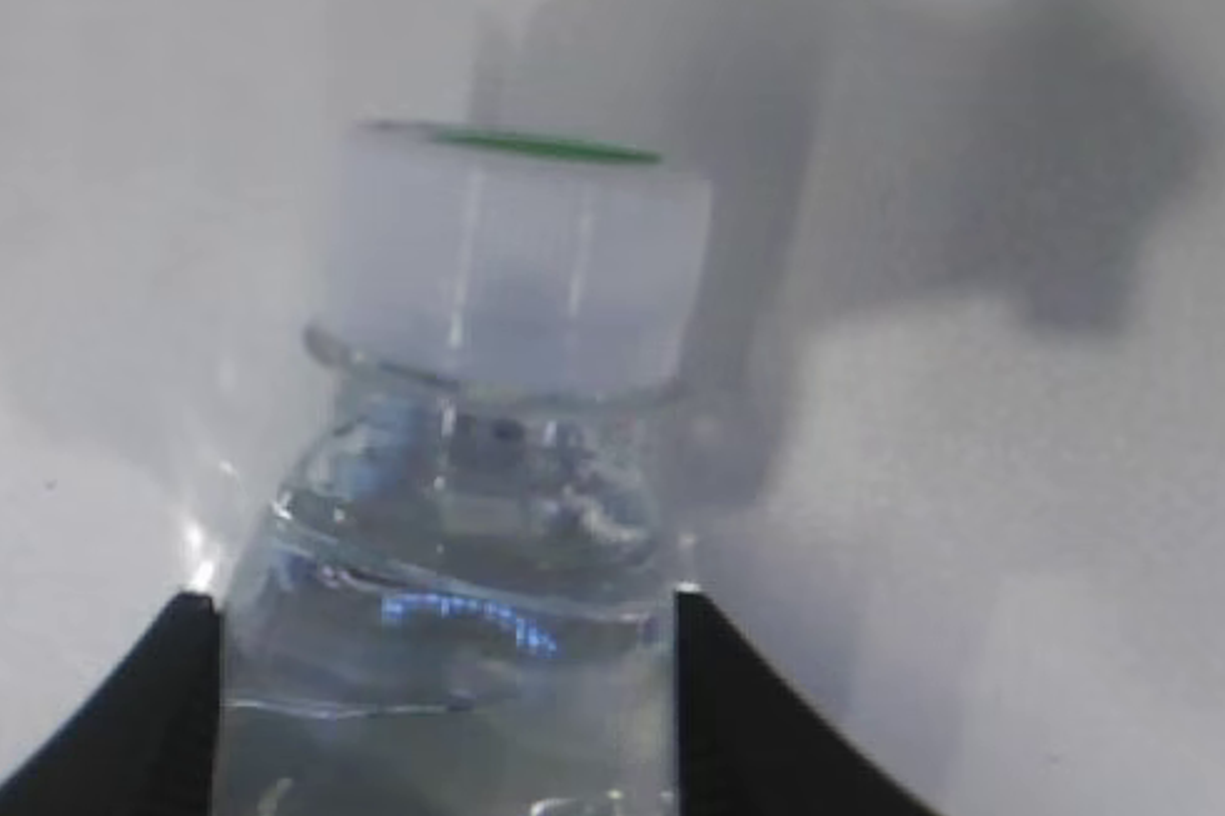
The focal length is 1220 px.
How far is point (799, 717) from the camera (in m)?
0.092
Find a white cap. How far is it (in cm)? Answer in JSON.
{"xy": [512, 253], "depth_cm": 13.2}
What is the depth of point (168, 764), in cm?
8.8
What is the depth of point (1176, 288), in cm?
12.4
